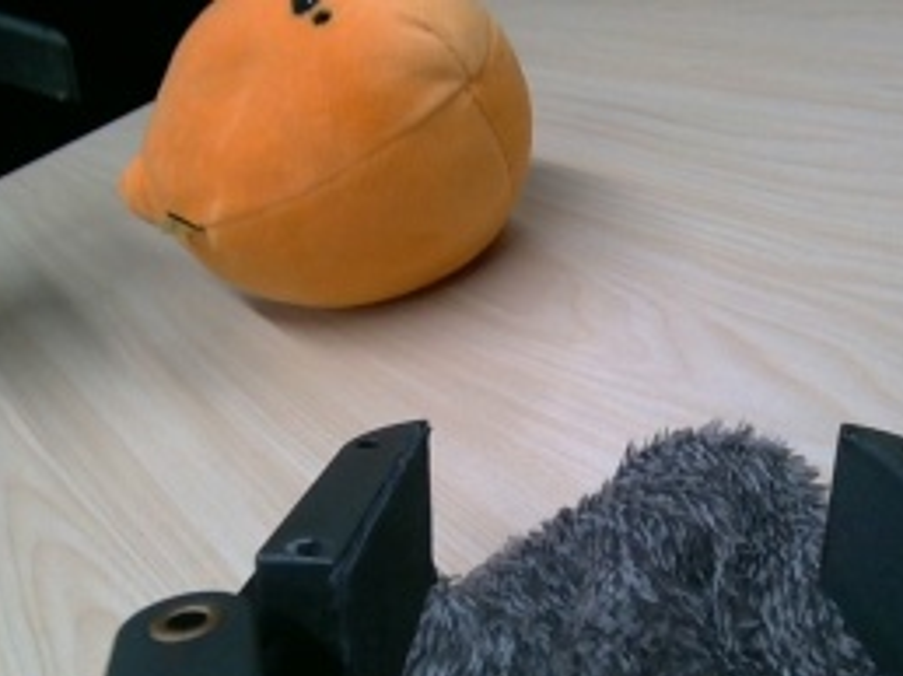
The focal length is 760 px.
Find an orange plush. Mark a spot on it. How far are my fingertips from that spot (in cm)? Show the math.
Where the fingertips would meet: at (615, 478), depth ≈ 11.2 cm
Orange plush: at (330, 162), depth ≈ 22.8 cm
Forward = object depth - fingertip depth = 22.8 - 11.2 = 11.6 cm
Right of the fingertips ≈ -7.6 cm
Down from the fingertips ≈ -8.6 cm
Total distance = √(forward² + right² + down²) = √(11.6² + (-7.6)² + (-8.6)²) = 16.3 cm
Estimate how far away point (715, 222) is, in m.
0.277
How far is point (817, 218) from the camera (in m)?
0.263
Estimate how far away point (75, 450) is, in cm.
26.8
